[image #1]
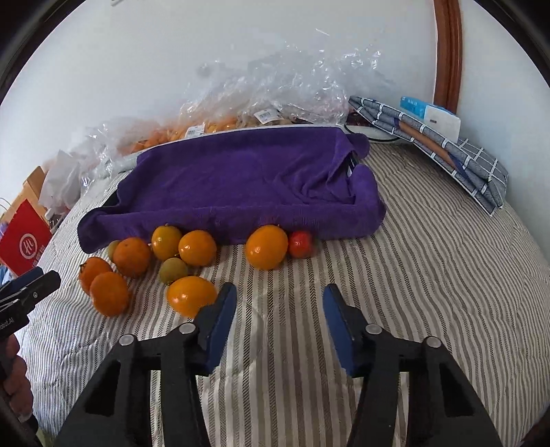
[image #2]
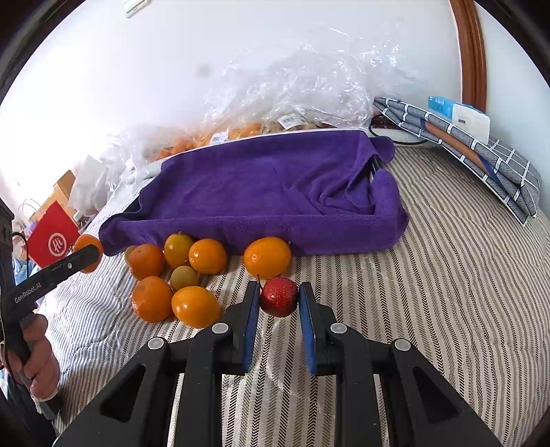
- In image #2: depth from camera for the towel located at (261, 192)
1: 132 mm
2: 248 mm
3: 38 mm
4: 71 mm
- 2
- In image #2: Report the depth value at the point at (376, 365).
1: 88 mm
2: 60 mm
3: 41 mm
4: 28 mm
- 2
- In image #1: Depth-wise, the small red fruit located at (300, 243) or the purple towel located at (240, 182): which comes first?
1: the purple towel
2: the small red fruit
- 2
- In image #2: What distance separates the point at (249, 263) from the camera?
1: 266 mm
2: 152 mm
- 2
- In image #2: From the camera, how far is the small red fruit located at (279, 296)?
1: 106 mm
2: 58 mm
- 1
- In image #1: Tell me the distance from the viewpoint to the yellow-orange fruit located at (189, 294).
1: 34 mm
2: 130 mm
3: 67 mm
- 2
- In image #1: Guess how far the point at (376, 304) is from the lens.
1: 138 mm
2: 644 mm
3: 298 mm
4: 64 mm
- 1
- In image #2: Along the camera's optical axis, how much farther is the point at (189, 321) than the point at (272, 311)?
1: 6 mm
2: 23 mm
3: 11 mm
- 2
